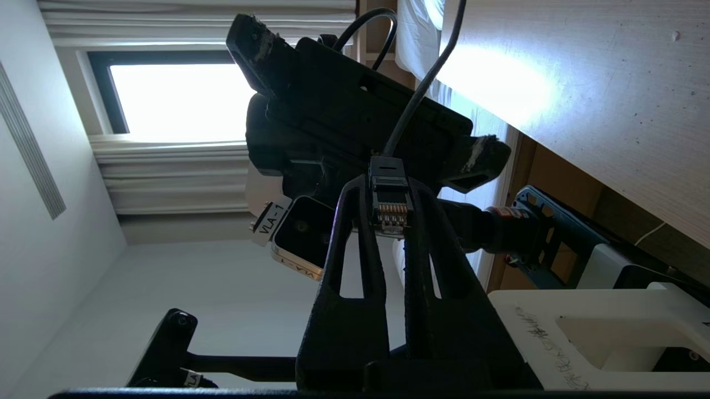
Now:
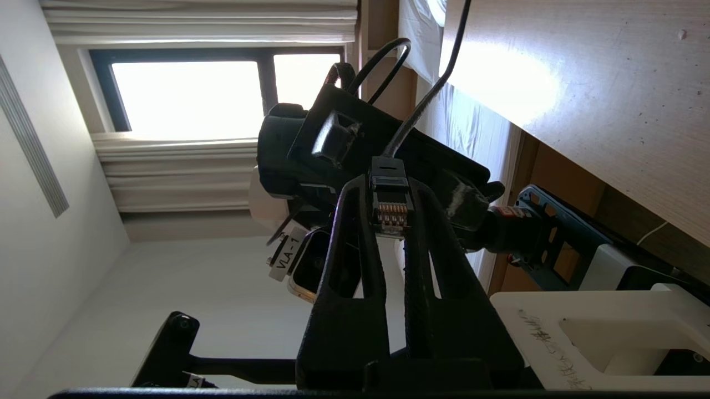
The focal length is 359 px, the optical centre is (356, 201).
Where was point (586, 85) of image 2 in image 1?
[582, 86]
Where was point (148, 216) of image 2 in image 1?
[146, 218]
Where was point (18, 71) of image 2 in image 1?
[16, 72]
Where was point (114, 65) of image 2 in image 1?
[112, 67]
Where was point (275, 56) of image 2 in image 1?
hidden
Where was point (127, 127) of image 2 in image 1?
[125, 129]
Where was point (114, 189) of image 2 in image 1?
[112, 191]
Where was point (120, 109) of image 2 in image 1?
[118, 111]
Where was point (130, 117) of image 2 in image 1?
[127, 119]
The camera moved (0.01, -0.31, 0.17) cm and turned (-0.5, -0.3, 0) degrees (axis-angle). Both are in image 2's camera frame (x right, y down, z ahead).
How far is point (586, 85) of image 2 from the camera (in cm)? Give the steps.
Match in image 1: (582, 86)
Lens distortion: small
Without the rotation = (582, 86) rotated by (0.5, 0.3, 0) degrees = (585, 82)
Parallax in y = 82 - 85 = -3 px, too small to triangulate
Estimated depth ~ 37.5 cm
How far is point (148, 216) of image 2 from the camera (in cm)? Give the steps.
Match in image 1: (146, 218)
Lens distortion: small
Without the rotation = (146, 218) rotated by (0.5, 0.3, 0) degrees = (149, 215)
Parallax in x = 149 - 148 = 1 px, too small to triangulate
Estimated depth ~ 259.2 cm
